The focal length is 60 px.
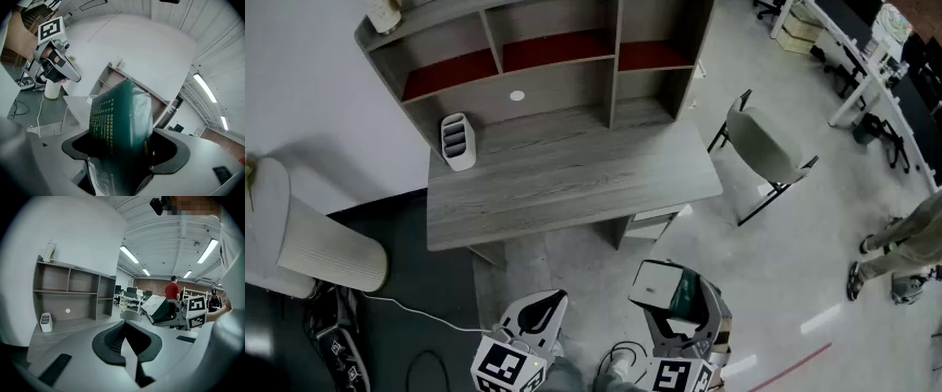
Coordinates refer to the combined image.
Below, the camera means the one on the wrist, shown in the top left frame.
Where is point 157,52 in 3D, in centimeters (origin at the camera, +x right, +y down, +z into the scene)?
(51.0, -66.4, 70.3)

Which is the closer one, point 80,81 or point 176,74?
point 176,74

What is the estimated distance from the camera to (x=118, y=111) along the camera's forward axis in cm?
6.6

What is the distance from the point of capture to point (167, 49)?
2.170 feet

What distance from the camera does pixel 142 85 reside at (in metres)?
0.777

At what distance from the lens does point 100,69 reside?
92.2 cm

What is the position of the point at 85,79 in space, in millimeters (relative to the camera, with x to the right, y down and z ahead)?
(-662, -324, 997)

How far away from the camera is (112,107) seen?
74mm

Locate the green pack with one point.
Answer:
(121, 131)

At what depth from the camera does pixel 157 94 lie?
0.733 meters

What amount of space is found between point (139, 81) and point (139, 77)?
6.2 centimetres

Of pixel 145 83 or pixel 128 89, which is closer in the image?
pixel 128 89

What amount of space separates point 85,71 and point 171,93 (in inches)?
56.22

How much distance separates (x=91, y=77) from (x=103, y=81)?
307 mm

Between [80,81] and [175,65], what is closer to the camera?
[175,65]

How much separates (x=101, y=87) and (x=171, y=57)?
1155 mm

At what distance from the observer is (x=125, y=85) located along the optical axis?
2.98 inches

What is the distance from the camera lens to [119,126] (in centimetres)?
6.0
